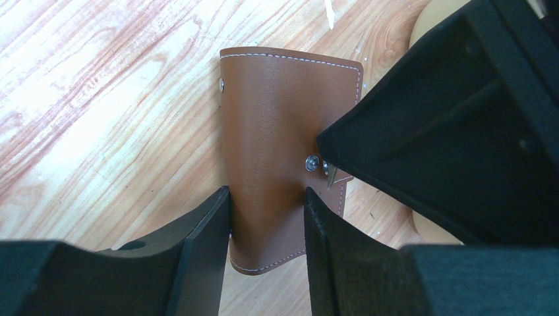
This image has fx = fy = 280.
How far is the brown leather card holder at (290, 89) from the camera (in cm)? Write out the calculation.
True size ≈ 10.4 cm
Edges: (291, 51), (291, 259)
Size in pixels = 259 − 51 = 208 px
Distance from the camera = focal length × true size / size in pixels = 280 × 10.4 / 208 = 14.0 cm
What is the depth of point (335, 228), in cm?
8.9
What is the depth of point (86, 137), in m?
0.123
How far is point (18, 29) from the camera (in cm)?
10.8
